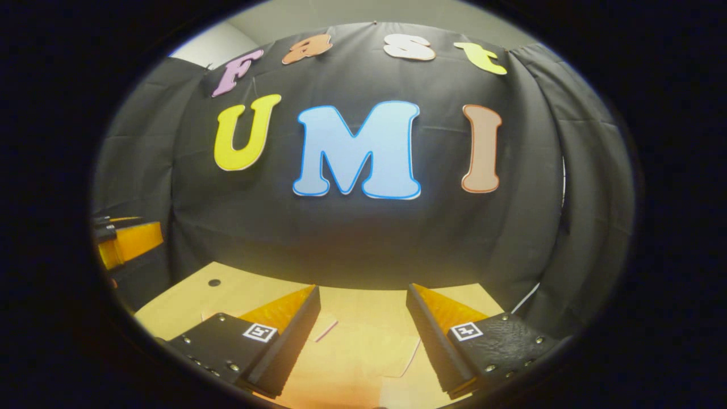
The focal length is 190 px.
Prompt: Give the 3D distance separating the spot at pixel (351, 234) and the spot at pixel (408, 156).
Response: 29.3 centimeters

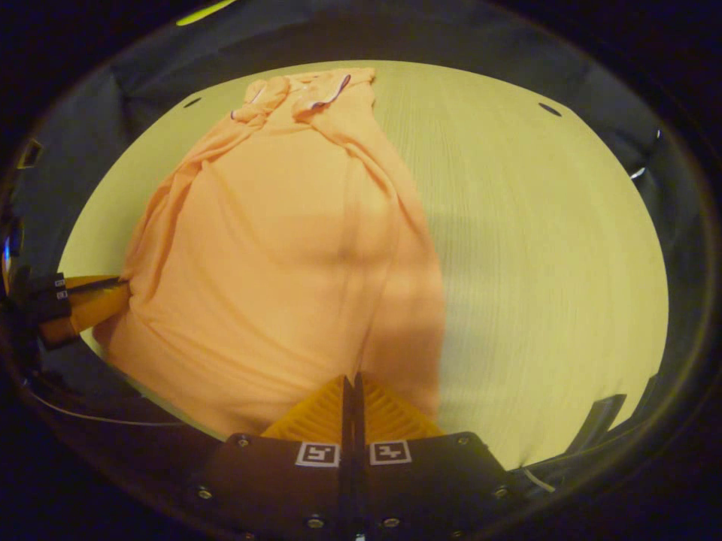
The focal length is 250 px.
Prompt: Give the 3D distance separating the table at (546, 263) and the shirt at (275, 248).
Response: 20.4 centimeters

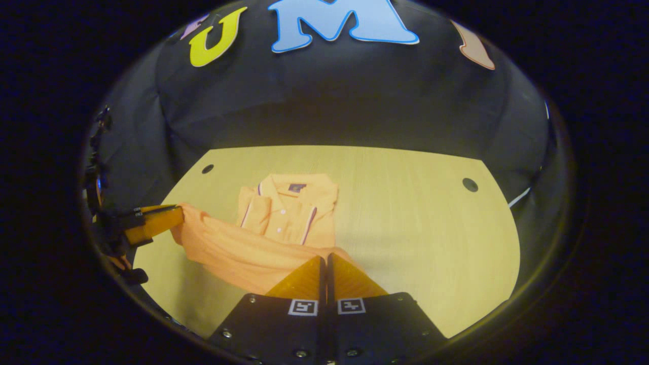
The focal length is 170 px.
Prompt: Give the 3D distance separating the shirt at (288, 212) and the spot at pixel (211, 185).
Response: 31.0 centimeters

